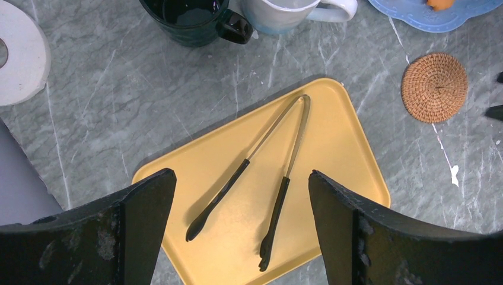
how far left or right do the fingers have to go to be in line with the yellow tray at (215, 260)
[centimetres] It's 4cm left.
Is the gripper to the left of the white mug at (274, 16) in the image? yes
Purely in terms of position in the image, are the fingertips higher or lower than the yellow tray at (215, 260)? In the image, the fingertips appear higher than the yellow tray at (215, 260).
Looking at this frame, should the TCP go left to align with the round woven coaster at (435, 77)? no
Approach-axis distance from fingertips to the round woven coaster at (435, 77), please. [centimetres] 22cm.
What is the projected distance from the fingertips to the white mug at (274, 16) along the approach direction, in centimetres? Approx. 19cm.
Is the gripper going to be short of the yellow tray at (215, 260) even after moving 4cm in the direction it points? no
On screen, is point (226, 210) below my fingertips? Yes.
